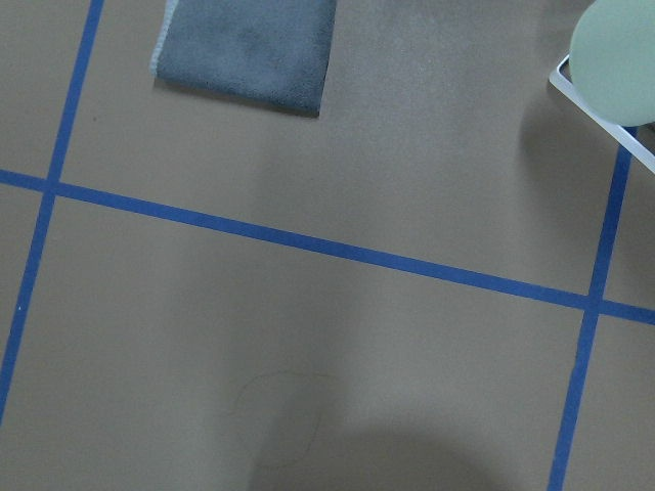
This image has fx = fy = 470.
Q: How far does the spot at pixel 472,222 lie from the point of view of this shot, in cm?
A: Approximately 33.5 centimeters.
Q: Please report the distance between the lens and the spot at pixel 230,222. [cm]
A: The depth is 34.5 centimeters.
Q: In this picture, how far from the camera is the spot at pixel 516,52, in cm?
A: 33.7 centimeters from the camera.
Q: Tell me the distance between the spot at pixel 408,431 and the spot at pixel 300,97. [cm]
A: Looks like 24.8 centimeters.
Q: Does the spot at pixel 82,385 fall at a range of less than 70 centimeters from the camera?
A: yes
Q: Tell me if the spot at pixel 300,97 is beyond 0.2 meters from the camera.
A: yes
